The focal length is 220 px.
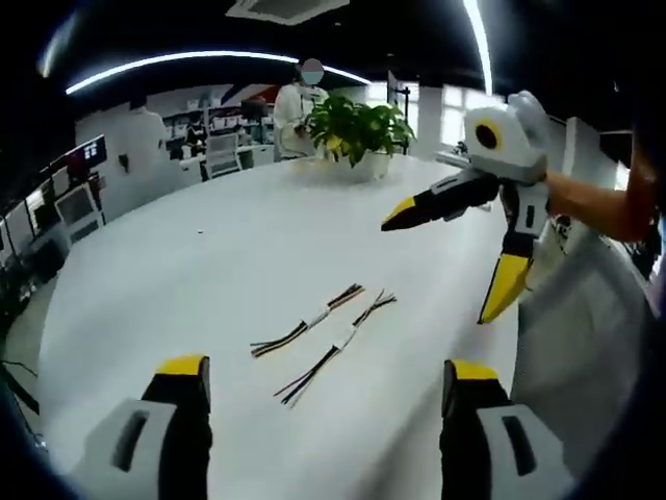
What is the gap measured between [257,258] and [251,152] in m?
3.309

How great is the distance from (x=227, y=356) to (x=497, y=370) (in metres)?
0.297

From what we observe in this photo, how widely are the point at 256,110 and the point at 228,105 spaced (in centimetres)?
181.1

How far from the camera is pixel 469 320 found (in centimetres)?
23.4

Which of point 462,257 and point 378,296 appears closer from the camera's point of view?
point 378,296

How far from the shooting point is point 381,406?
157mm

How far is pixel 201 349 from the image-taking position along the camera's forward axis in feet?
0.651

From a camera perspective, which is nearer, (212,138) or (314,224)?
(314,224)

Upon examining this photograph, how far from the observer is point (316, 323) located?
0.241m

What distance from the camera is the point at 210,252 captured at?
0.363m

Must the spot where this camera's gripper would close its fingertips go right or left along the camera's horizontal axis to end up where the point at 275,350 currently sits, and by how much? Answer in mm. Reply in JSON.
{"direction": "left", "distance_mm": 56}

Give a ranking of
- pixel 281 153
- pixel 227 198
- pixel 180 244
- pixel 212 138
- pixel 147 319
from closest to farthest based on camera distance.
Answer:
pixel 147 319 < pixel 180 244 < pixel 227 198 < pixel 281 153 < pixel 212 138

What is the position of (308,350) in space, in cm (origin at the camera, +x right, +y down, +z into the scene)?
(-2.4, 9.4, 21.0)

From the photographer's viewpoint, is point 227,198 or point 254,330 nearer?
point 254,330

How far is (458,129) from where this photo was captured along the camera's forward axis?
4099 millimetres

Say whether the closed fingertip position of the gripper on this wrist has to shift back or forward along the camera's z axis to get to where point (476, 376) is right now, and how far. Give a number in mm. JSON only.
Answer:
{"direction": "back", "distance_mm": 52}

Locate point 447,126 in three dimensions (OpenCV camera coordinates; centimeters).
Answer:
(294.3, -335.0, 423.6)

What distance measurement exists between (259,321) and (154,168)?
3.218 feet

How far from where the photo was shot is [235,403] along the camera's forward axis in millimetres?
154

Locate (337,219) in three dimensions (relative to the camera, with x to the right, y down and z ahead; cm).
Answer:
(1.3, -8.7, 48.0)

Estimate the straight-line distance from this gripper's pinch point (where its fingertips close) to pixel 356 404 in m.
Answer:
0.088

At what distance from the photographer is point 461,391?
6.5 cm

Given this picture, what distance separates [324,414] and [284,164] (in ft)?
4.074

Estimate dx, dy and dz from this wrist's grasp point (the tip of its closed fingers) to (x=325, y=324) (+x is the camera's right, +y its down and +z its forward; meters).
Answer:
(-0.005, 0.023, 0.116)

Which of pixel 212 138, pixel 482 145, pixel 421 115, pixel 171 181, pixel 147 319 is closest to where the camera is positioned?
pixel 482 145

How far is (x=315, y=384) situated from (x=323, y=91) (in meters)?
1.987

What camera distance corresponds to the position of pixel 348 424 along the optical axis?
14.5 centimetres
